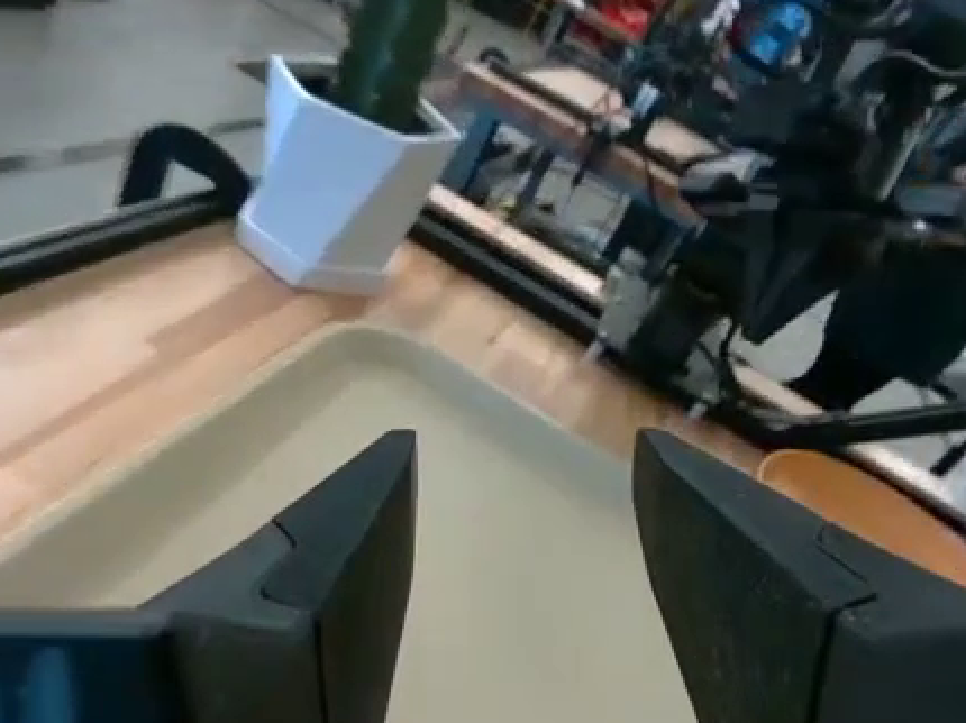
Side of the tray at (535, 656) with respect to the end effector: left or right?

right

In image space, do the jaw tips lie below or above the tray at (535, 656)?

above

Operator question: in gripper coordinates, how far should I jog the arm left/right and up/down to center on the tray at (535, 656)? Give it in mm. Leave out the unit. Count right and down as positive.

(23, 215)

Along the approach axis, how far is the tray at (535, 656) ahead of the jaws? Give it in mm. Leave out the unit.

187

